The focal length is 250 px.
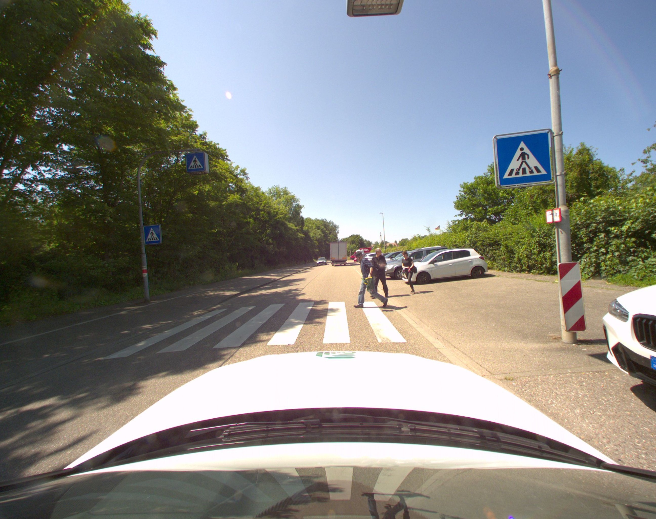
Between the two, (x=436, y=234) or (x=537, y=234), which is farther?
(x=436, y=234)

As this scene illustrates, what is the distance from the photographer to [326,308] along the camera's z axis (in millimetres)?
7415

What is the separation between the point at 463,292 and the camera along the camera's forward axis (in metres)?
8.36

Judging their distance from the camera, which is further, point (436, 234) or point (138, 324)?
point (436, 234)

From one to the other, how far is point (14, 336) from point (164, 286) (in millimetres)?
7658

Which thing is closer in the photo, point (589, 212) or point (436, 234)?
point (589, 212)

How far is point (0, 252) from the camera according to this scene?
819 cm

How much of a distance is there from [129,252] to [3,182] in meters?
5.16

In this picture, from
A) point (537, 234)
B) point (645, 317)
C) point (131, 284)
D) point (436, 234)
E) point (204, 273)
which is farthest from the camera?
point (436, 234)

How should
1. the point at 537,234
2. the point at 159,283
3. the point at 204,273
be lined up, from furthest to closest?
the point at 204,273, the point at 159,283, the point at 537,234

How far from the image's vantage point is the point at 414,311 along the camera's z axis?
22.0ft

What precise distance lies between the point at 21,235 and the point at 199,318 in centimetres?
584

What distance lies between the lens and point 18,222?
7.37 m

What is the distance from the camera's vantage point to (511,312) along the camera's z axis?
5.56 m

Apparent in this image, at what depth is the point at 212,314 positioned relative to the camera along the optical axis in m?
7.92

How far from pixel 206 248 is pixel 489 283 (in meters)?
20.2

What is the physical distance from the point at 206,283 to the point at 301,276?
23.7 ft

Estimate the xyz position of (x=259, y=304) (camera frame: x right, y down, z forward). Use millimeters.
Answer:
(-2647, 1638, 8857)

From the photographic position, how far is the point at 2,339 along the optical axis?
590 cm

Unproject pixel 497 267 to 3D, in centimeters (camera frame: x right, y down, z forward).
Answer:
(893, 50, 1331)

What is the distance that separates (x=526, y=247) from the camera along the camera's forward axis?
35.6 feet

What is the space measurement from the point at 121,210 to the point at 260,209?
86.2ft

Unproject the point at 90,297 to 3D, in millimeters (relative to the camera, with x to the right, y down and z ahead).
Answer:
(-9638, 1543, 9781)
